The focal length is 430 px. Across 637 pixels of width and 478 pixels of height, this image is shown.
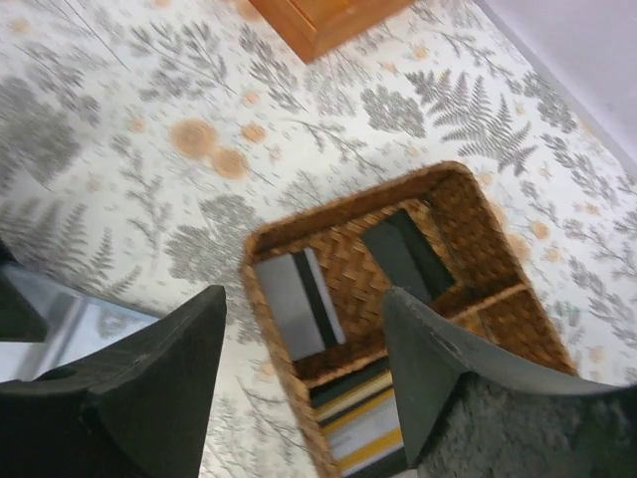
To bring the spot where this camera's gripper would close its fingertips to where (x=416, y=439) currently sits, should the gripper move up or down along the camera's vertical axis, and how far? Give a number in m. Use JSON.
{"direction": "down", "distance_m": 0.029}

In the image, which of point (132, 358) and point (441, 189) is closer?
point (132, 358)

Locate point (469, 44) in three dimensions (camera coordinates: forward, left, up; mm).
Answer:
(483, -167, 216)

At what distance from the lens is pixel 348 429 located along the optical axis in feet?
1.091

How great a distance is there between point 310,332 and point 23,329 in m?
0.203

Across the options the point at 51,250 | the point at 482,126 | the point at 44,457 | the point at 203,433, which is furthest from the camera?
the point at 482,126

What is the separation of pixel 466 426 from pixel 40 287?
34.8 centimetres

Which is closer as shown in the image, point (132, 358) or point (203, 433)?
point (132, 358)

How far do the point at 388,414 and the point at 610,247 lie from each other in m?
0.292

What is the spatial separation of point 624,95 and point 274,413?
0.466 metres

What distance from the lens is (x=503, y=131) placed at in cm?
45.7

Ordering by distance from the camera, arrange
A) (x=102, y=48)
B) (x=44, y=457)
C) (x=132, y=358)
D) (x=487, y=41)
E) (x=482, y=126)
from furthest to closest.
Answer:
(x=487, y=41), (x=482, y=126), (x=102, y=48), (x=132, y=358), (x=44, y=457)

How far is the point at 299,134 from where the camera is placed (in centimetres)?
40.9

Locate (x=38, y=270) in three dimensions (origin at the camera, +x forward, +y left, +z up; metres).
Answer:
(0.330, 0.221, -0.025)

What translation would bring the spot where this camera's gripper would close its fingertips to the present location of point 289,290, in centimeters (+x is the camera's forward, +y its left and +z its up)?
(21.3, 2.0, -2.3)

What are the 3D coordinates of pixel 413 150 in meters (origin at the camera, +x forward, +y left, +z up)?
(0.429, -0.093, 0.087)

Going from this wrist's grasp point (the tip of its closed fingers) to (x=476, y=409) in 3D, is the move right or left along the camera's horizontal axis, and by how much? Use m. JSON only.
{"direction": "right", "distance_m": 0.030}

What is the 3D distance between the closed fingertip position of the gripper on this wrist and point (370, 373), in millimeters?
221

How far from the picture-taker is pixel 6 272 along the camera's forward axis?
300 millimetres

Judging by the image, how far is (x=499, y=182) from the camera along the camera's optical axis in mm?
438

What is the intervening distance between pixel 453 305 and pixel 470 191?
99 millimetres

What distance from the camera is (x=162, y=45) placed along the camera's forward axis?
0.409 meters

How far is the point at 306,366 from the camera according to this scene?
13.22 inches

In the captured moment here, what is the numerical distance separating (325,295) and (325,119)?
0.173m

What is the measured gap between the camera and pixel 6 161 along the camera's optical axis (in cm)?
34.9

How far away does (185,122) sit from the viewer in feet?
1.281

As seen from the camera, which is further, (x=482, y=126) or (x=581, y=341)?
(x=482, y=126)
